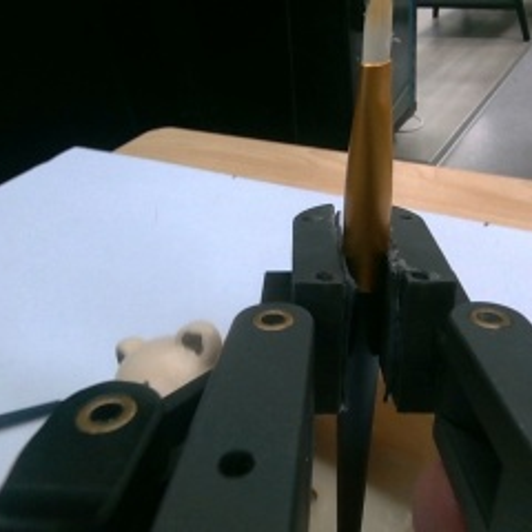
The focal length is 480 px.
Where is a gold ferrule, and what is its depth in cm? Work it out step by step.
Pixel: (369, 185)
Endpoints: (367, 65), (367, 291)
Size in pixels = 291 - 65 = 226 px
True size ≈ 4.2 cm
Distance = focal length · true size / size in pixels = 480 · 4.2 / 226 = 8.9 cm
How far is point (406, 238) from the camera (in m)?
0.099
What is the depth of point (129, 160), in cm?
43.7
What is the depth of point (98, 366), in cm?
24.3
